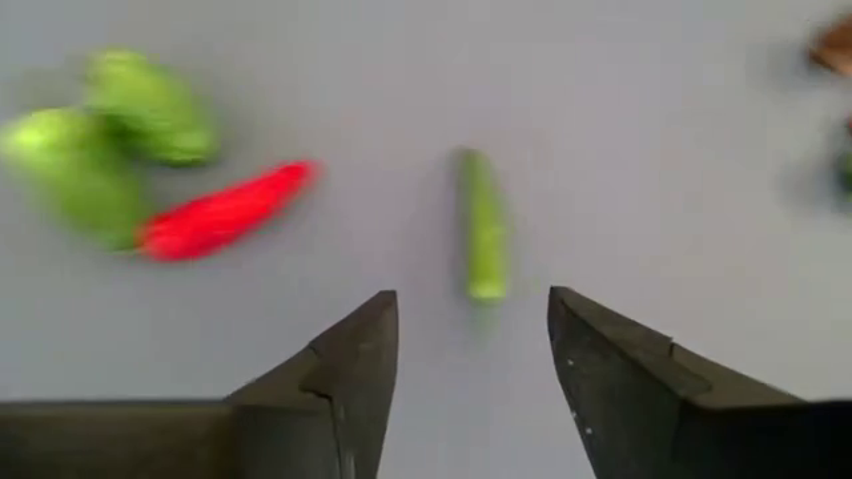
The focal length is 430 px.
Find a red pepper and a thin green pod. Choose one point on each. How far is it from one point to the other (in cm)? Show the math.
Red pepper: at (220, 214), depth: about 13.2 cm
Thin green pod: at (482, 226), depth: about 16.2 cm
Difference in the image plane: about 8.4 cm
Depth difference = 16.2 - 13.2 = 3.0 cm
Total distance = sqrt(difference in the image plane^2 + depth difference^2) = sqrt(8.4^2 + 3.0^2) = 8.9 cm
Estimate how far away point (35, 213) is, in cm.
13.2
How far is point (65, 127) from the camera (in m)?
0.12
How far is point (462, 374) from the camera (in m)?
0.15
